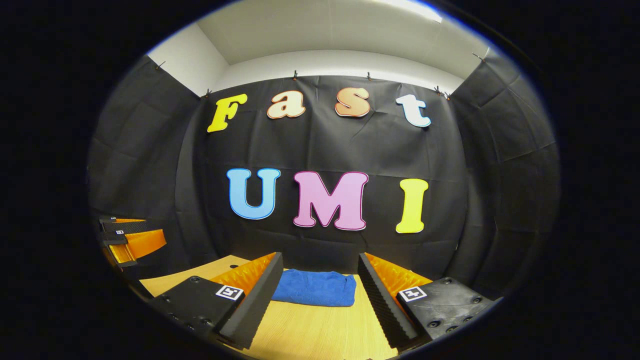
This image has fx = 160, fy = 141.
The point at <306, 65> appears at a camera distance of 38.1 inches.
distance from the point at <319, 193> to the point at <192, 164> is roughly 33.9 inches
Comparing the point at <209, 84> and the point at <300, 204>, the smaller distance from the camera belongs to the point at <300, 204>.
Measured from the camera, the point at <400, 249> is 27.5 inches away.
